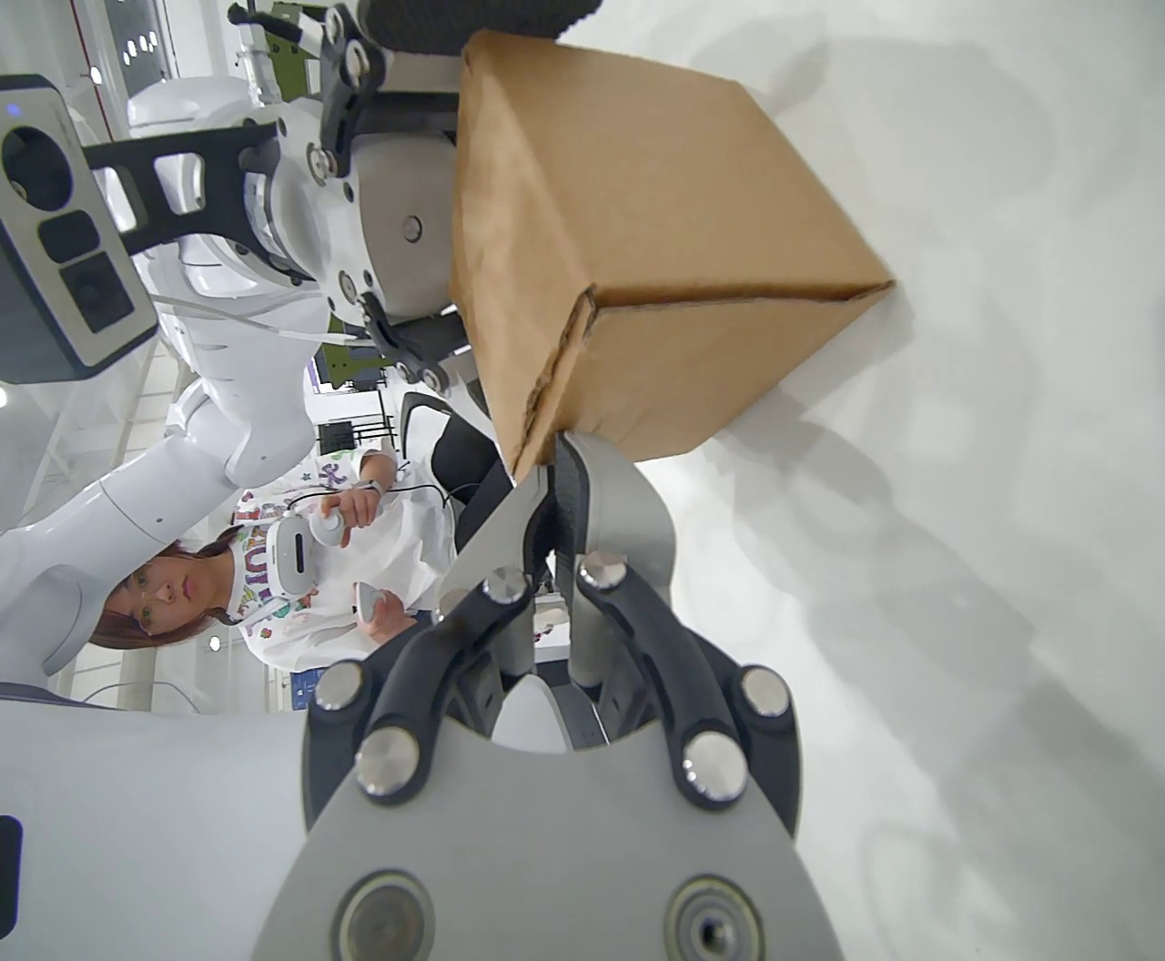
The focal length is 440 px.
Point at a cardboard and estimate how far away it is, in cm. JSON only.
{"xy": [649, 255], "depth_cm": 7.9}
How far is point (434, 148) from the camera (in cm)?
12.7
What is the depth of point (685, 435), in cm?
14.9
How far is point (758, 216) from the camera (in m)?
0.093
